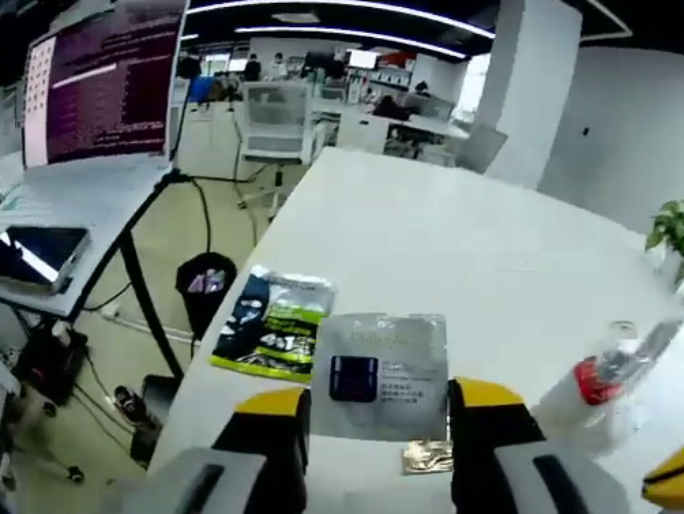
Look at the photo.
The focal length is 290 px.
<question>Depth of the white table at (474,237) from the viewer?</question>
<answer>563mm.</answer>
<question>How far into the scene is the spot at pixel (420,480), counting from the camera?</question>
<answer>184mm.</answer>
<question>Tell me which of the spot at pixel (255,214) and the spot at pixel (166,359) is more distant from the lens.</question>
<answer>The spot at pixel (255,214).</answer>
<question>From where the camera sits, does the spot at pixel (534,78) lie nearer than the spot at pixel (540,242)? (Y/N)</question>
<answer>N.</answer>
